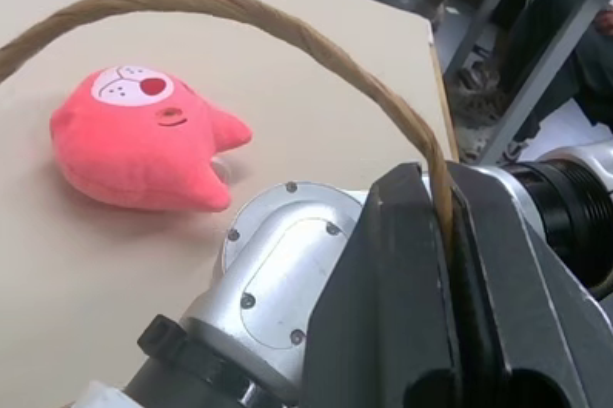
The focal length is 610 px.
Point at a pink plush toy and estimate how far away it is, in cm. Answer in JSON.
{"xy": [136, 137], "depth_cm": 31.7}
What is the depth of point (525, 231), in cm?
7.3
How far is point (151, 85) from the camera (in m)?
0.345
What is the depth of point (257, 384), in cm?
16.8
